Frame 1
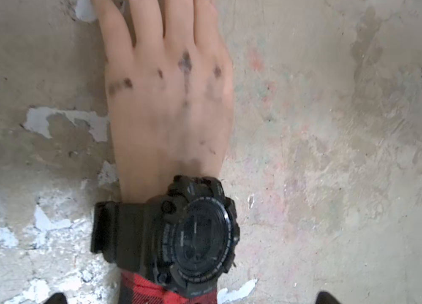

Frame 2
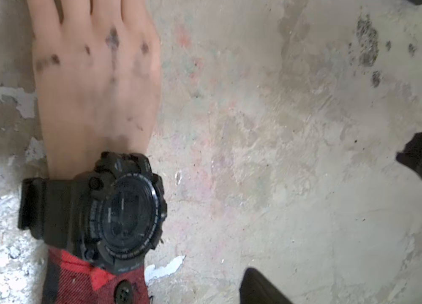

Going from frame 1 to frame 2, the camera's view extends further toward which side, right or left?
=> Right
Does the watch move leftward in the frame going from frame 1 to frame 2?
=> Yes
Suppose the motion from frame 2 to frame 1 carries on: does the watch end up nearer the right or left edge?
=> Right
